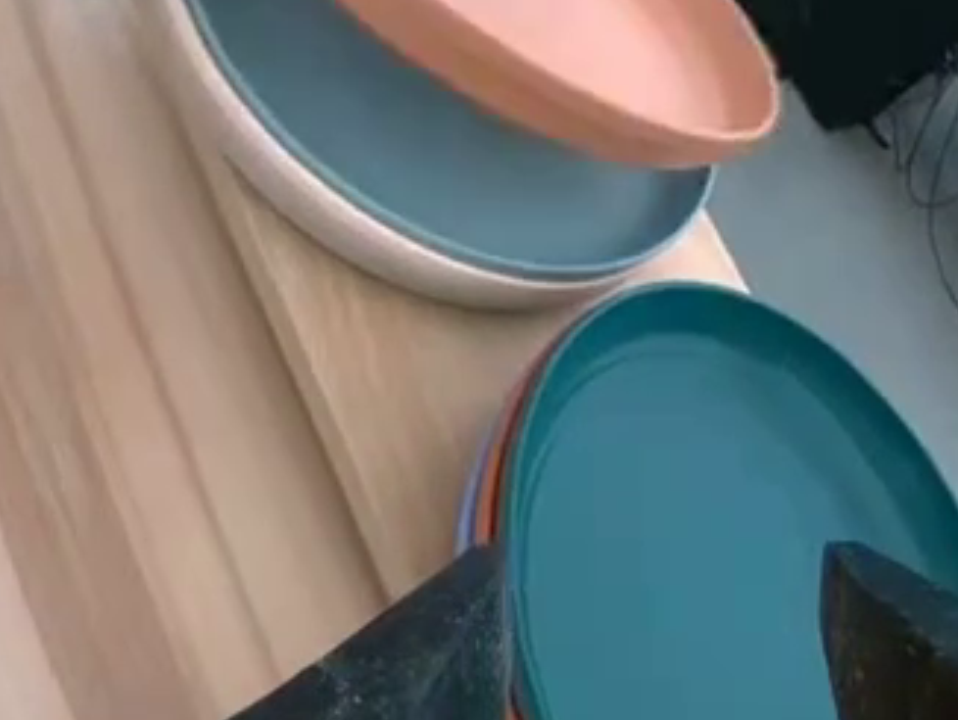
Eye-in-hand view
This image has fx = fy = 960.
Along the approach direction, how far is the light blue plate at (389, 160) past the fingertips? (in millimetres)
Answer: 192 mm
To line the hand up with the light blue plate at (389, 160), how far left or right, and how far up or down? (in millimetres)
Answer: 70 mm left, 27 mm up
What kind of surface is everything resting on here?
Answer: Everything is resting on a light wooden tabletop.
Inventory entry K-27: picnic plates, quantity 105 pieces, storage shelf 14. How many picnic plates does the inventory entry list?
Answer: 105 pieces
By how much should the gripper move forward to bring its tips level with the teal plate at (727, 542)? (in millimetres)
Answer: 155 mm
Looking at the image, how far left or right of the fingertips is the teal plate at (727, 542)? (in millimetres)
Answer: 30 mm right
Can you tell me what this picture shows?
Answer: Two groups of colorful round plates are stacked near a table's edge, with dark gripper fingers reaching in at the bottom.
